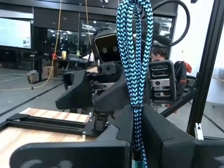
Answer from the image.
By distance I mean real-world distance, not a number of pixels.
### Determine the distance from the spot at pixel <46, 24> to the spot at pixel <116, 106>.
470.5 centimetres

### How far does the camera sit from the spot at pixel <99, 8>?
423.4 centimetres

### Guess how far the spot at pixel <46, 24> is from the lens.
420.0 centimetres

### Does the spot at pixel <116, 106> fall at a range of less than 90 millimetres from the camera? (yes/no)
No

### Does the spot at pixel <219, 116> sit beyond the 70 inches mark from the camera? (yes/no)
Yes

